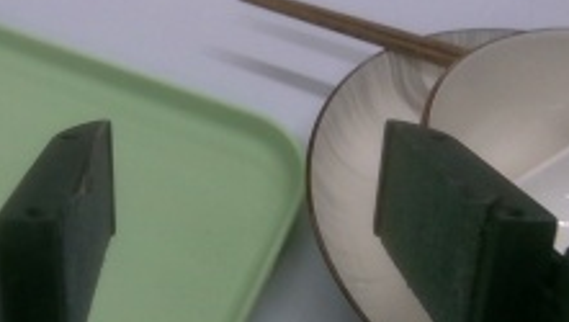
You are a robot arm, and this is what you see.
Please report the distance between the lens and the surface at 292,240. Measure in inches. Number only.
9.0
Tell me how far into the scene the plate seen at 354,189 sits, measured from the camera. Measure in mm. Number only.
228
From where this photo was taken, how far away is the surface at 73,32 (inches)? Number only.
11.1
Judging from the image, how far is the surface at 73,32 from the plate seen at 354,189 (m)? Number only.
0.168
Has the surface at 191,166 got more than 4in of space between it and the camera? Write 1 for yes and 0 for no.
1
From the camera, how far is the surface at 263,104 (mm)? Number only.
260
